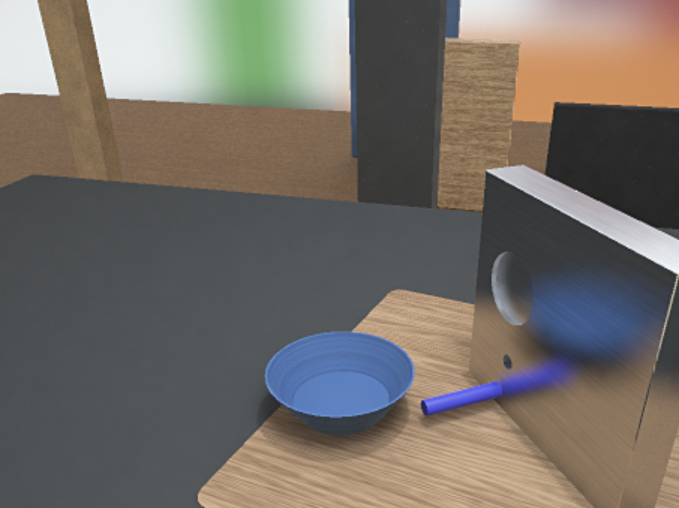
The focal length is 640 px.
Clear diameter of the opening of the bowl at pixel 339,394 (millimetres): 94
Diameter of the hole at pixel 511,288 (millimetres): 46
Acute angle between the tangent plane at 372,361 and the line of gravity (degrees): 34
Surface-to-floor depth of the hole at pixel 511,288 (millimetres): 3
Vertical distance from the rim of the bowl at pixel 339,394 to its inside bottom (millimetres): 23
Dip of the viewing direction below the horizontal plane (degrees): 24
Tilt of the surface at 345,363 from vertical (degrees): 36
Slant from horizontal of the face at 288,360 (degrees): 58
